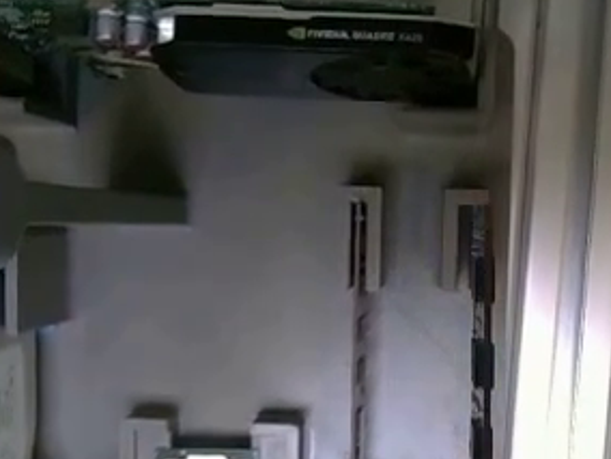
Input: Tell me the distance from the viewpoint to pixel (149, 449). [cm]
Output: 30.9 centimeters
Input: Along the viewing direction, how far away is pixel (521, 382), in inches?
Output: 11.9 inches
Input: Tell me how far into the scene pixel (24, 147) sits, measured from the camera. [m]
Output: 0.323 meters
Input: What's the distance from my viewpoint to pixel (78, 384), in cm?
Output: 32.2 centimeters
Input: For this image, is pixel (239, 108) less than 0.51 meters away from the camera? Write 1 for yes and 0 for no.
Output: 1
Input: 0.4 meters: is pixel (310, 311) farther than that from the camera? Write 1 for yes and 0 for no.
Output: 0
